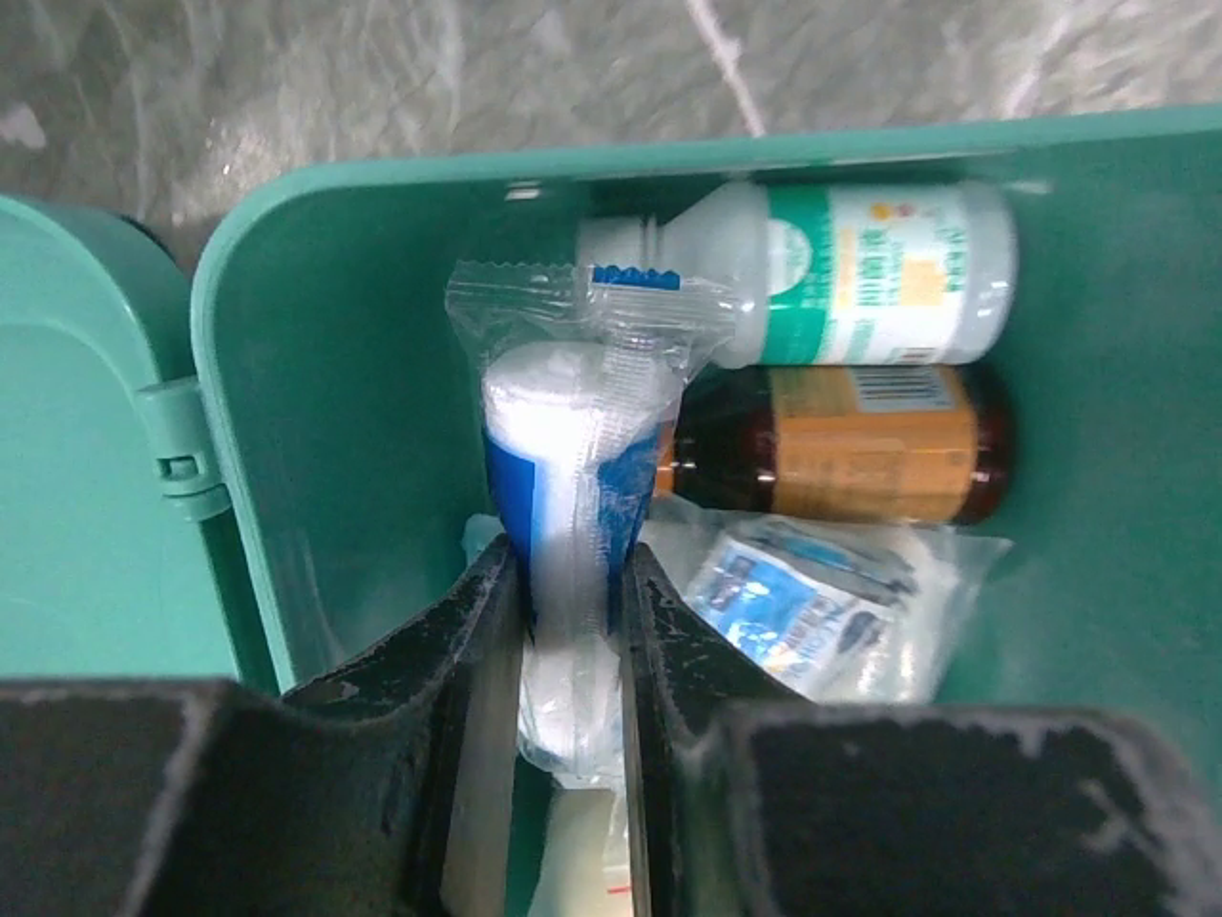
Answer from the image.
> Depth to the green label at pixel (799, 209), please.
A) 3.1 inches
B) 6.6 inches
B)
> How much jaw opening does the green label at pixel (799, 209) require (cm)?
1.4 centimetres
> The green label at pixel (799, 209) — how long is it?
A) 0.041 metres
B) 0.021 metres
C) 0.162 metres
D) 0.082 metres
A)
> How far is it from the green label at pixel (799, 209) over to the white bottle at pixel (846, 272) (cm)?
1.8 centimetres
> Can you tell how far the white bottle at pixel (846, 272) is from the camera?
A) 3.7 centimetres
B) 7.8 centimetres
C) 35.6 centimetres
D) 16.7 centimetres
D)
